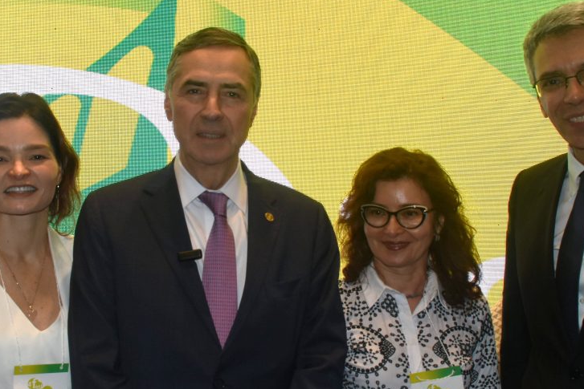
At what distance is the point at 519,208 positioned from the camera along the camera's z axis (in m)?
2.33

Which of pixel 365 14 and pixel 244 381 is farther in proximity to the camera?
pixel 365 14

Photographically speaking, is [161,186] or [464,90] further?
[464,90]

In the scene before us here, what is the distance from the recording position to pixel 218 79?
202 centimetres

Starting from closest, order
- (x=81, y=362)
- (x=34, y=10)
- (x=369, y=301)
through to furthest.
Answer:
(x=81, y=362) → (x=369, y=301) → (x=34, y=10)

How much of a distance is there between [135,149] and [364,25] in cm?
121

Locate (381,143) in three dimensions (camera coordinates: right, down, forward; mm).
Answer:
(415, -238, 3605)

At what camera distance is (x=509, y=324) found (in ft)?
7.54

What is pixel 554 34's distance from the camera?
2.12 m

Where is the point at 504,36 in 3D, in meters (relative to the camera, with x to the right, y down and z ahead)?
(1.00, -0.75, 3.70)

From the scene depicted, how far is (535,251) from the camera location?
2154mm

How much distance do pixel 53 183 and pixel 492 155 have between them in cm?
218

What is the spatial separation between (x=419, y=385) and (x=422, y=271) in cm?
36

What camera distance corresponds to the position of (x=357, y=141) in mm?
3602

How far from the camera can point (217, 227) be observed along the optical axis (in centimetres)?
202

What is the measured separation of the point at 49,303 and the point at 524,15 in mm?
2622

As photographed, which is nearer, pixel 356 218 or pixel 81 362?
pixel 81 362

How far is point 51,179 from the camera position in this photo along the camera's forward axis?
224 centimetres

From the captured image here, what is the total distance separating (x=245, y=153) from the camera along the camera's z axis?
3.57m

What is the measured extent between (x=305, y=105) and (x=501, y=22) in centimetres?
102

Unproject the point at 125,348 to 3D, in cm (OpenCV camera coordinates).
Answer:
(-41, 38, 189)

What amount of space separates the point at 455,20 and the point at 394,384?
2.11 metres

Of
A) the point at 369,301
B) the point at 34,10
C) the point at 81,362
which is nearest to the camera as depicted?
the point at 81,362
